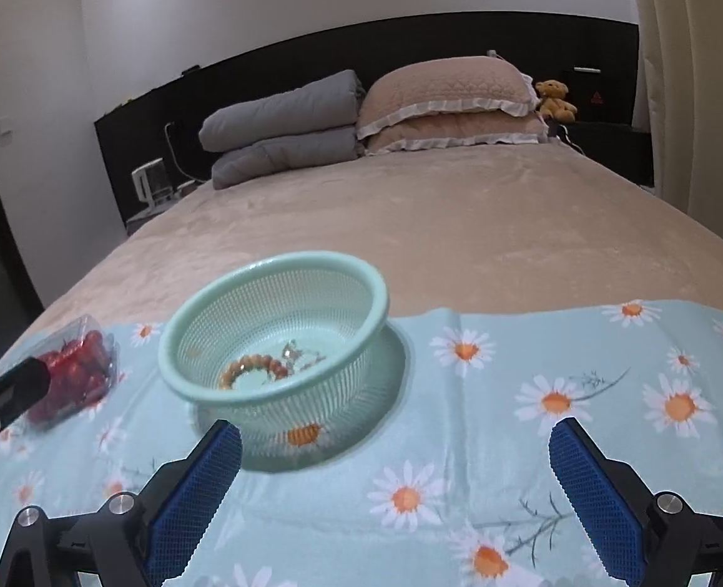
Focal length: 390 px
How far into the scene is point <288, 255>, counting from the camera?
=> 0.41 metres
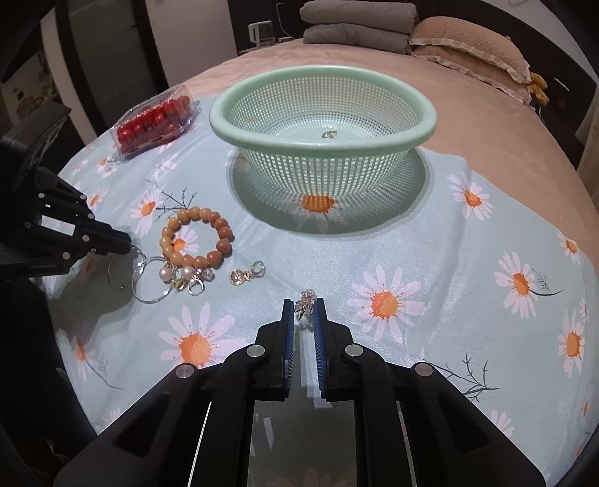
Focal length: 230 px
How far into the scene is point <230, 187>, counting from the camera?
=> 0.22 metres
